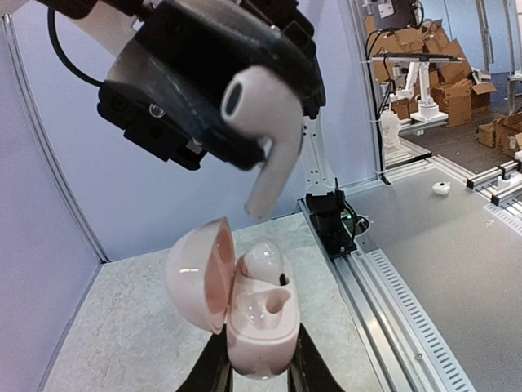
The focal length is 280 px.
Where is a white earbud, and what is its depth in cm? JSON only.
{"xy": [263, 261], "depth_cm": 8.7}
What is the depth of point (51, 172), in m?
0.75
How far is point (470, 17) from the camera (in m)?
3.01
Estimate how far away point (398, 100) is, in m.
1.12
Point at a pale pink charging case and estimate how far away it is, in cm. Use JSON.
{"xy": [213, 296], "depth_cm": 7.1}
